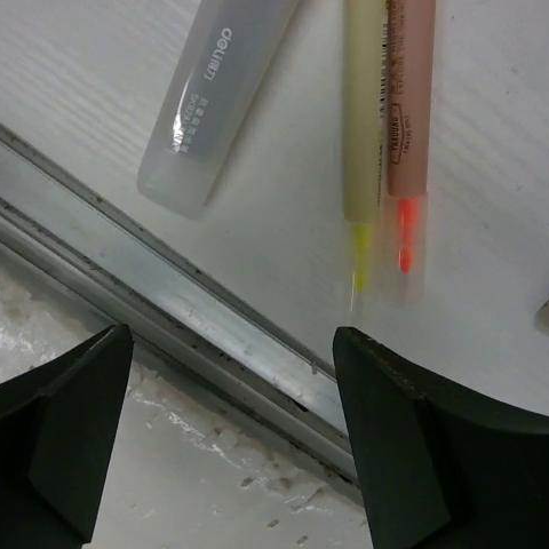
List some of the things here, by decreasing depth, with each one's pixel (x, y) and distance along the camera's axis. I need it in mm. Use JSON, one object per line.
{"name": "yellow highlighter pen", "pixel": [366, 21], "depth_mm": 122}
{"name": "orange highlighter pen", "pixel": [411, 22], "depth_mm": 121}
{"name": "translucent plastic case", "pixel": [230, 46], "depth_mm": 120}

